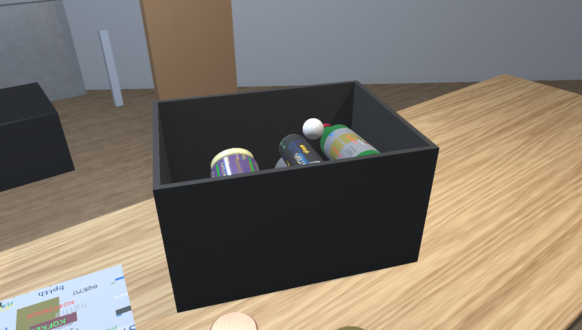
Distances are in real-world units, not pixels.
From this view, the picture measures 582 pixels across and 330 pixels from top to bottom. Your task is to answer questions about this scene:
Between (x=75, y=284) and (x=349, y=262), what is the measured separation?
0.443 metres

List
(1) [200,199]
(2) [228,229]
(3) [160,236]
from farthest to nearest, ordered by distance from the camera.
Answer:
(3) [160,236] > (2) [228,229] > (1) [200,199]

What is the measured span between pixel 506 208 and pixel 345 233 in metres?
0.406

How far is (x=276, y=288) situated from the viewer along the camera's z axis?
0.673m

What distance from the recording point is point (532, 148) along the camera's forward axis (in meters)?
1.081

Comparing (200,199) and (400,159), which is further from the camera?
(400,159)

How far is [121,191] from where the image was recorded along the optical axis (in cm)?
200.7

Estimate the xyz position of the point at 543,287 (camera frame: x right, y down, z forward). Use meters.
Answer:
(0.402, 0.194, 0.682)

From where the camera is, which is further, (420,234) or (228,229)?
(420,234)

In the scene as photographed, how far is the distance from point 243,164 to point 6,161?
5.758ft

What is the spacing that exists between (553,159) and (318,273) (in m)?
0.705

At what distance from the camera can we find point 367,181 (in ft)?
2.022

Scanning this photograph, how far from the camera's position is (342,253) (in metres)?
0.674

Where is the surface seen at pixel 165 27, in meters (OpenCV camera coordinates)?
(-0.557, -0.608, 1.899)

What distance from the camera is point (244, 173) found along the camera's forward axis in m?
0.562

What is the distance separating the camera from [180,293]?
0.624 metres

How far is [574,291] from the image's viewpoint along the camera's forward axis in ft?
2.214
